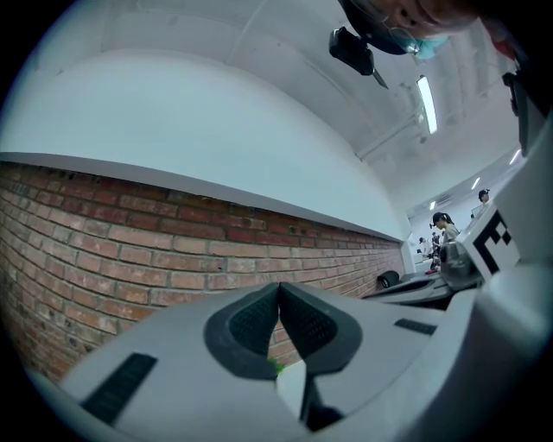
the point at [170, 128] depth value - 0.322 m
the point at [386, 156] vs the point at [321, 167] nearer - the point at [321, 167]
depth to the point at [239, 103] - 0.594 m
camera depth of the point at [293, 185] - 0.556 m
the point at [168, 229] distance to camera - 0.357 m
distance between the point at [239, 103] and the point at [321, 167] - 0.647 m
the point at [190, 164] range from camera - 0.332 m
